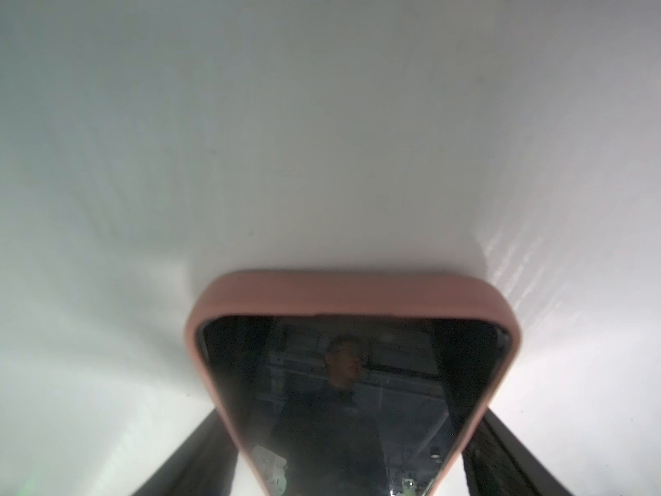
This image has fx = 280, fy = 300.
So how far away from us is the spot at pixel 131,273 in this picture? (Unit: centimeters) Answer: I'd estimate 6.4 centimeters.
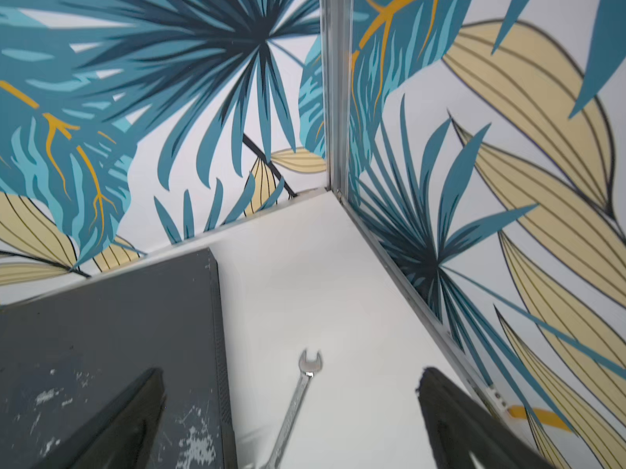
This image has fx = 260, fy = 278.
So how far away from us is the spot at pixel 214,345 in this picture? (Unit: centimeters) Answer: I'd estimate 33.0 centimeters.
